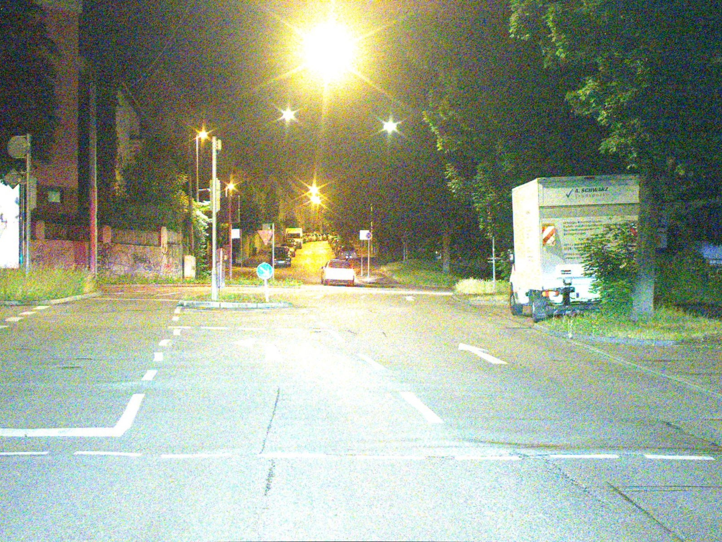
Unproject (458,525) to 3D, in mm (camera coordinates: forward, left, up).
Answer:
(8687, -544, -1418)

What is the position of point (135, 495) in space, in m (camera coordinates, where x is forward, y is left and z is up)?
(9.71, 1.42, -1.40)

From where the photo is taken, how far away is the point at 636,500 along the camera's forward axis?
31.8ft

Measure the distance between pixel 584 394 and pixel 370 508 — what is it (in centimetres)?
822

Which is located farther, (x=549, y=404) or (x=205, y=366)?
(x=205, y=366)

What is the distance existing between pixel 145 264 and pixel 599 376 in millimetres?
52926

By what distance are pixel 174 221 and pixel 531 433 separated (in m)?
61.4

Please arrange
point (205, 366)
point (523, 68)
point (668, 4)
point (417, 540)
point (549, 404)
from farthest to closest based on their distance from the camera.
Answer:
1. point (523, 68)
2. point (668, 4)
3. point (205, 366)
4. point (549, 404)
5. point (417, 540)

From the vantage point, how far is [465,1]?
43.7 metres

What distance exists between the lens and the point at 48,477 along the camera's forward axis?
10.4 metres

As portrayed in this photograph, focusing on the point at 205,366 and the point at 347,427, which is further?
the point at 205,366

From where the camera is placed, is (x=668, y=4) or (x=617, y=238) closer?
(x=668, y=4)

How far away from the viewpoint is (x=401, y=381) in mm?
18163

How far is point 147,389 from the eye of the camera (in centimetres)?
1675

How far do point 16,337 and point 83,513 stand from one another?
55.0 feet

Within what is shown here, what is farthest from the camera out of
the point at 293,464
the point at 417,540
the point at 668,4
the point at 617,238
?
the point at 617,238

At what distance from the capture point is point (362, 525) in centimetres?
870

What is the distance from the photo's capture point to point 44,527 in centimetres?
842

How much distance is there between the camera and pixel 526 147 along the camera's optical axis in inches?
1678

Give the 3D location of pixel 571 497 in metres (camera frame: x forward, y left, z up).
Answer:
(9.78, -1.32, -1.42)

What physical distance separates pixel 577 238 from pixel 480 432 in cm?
1882

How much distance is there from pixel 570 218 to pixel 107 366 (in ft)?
46.3

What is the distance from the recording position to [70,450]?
1170cm
